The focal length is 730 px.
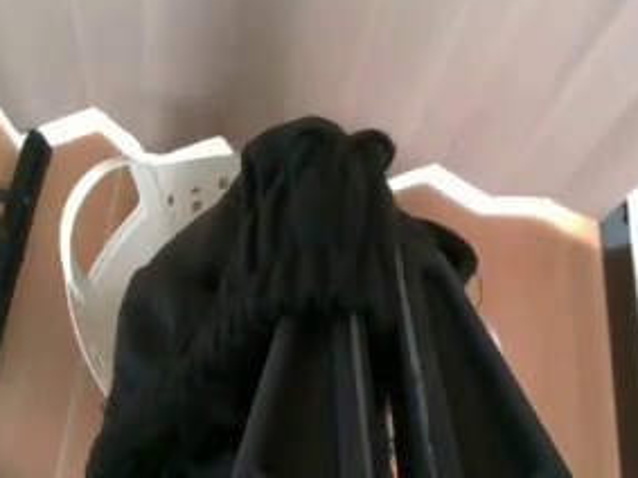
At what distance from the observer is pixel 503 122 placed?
1.140 meters

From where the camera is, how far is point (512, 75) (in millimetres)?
1038

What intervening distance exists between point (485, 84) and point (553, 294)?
0.424 meters

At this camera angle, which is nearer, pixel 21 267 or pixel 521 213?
pixel 21 267

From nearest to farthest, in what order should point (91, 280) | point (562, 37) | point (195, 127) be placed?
1. point (91, 280)
2. point (562, 37)
3. point (195, 127)

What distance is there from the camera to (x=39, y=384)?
40.97 inches

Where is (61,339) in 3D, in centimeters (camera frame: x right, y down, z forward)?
(-38.2, 15.0, 107.7)

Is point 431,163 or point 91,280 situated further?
point 431,163

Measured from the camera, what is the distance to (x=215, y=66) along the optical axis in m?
1.073

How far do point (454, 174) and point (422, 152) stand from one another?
9.7 cm

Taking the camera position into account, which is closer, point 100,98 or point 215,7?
point 215,7

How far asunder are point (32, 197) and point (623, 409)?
3.316 ft

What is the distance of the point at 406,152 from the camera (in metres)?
1.226

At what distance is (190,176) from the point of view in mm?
863

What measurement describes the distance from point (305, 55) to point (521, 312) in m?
0.581

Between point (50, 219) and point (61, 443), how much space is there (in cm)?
35.8

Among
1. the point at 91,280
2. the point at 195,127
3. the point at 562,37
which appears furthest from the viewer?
the point at 195,127

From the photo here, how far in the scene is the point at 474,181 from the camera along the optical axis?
1.300 m

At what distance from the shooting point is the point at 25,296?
1097 mm

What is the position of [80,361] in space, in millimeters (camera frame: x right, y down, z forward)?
(-352, 182, 1067)

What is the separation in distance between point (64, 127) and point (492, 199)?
29.81 inches

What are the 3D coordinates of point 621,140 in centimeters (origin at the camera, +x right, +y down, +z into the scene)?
(47.2, -15.2, 115.3)

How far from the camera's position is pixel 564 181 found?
1.270 metres
